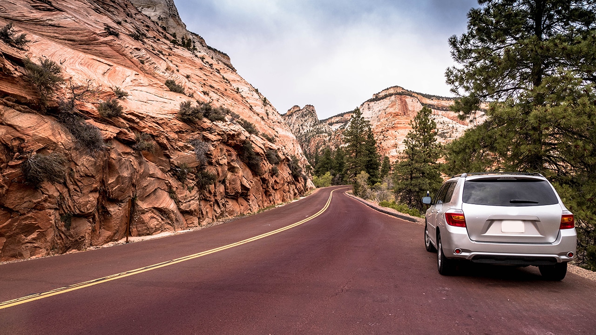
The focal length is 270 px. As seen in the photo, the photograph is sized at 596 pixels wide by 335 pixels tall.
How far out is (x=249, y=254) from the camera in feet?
22.7

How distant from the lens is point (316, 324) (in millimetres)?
3285

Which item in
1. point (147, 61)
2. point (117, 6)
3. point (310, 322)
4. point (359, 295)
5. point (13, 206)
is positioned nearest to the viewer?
point (310, 322)

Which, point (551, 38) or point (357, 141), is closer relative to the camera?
point (551, 38)

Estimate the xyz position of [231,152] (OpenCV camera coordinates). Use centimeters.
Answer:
(-461, -101, 1888)

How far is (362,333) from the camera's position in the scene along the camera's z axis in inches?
120

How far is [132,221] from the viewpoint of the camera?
408 inches

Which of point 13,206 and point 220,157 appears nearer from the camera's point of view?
point 13,206

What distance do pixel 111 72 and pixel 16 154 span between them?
10.4 m

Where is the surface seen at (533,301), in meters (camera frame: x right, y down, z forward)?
(3.29, 1.87, 3.82)

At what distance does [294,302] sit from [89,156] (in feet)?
29.9

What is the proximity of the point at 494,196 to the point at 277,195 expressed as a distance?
78.1ft

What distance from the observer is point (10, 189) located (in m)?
7.28

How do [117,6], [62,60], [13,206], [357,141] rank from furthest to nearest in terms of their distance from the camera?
[357,141]
[117,6]
[62,60]
[13,206]

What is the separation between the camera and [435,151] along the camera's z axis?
85.6 feet

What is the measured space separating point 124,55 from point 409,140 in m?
26.4

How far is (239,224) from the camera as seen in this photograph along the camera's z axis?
1337cm

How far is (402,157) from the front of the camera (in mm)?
28219

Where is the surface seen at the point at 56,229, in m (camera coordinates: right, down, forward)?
(-6.98, 1.78, 7.92)

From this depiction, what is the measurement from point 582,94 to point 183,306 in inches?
430

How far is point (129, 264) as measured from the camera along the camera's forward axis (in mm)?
6195

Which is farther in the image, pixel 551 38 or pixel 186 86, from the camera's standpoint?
pixel 186 86

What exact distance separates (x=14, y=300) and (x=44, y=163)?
5.07 meters
